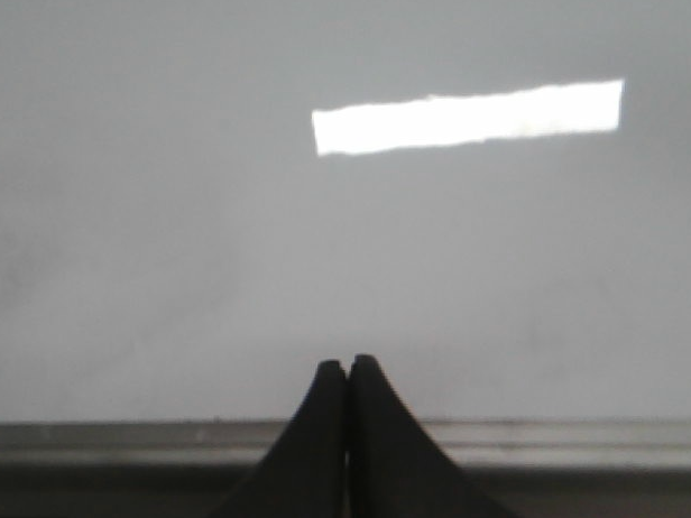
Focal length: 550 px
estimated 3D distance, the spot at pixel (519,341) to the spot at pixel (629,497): 77 mm
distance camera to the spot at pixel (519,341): 239 mm
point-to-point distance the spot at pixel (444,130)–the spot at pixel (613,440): 154 mm
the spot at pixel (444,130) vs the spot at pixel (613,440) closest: the spot at pixel (613,440)
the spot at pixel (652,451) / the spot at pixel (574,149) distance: 132 mm
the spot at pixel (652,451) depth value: 219 mm
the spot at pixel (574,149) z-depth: 255 mm
